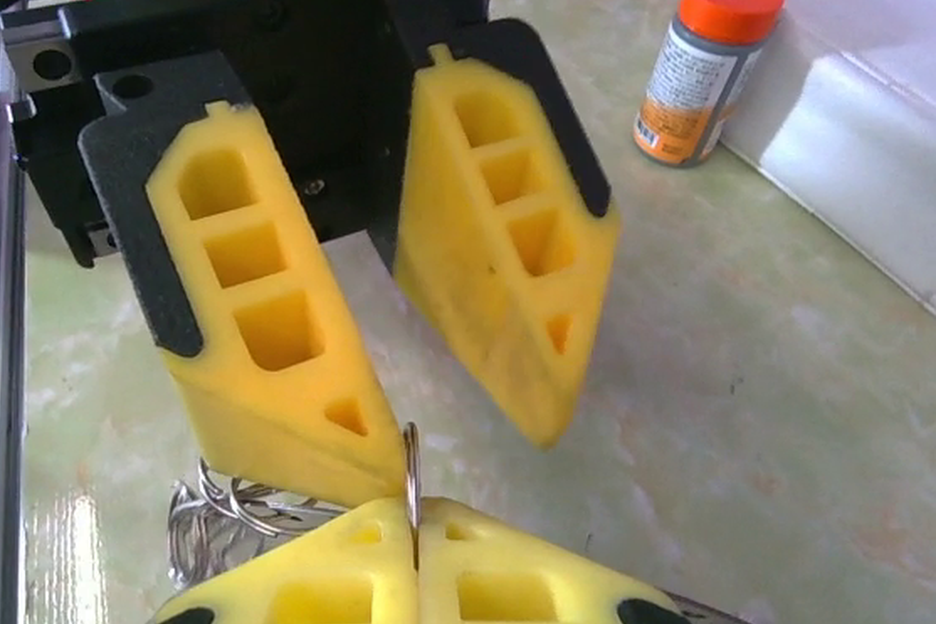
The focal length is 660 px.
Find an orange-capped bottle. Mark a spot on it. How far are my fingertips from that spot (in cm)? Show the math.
Where the fingertips would meet: pixel (415, 531), depth: about 9.3 cm
Orange-capped bottle: pixel (725, 21), depth: about 34.4 cm
Ahead = object depth - fingertip depth = 34.4 - 9.3 = 25.1 cm
Right of the fingertips: about 16.9 cm
Down from the fingertips: about -17.1 cm
Straight-line distance = sqrt(ahead^2 + right^2 + down^2) = sqrt(25.1^2 + 16.9^2 + (-17.1)^2) = 34.8 cm
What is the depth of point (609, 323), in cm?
34.6
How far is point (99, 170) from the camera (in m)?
0.093
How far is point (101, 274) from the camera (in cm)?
36.0
